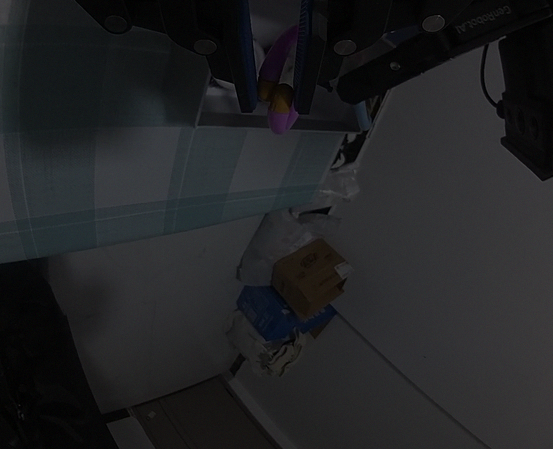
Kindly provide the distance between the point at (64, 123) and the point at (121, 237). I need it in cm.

12.7

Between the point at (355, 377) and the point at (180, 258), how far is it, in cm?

107.6

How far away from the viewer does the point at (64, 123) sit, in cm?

15.2

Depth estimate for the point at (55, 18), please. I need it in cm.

10.0

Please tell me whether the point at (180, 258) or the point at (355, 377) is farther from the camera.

point at (355, 377)

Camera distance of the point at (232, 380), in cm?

225.5

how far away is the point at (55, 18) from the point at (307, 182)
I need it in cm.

33.9

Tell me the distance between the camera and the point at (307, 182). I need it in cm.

38.6

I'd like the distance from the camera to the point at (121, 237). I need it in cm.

25.1

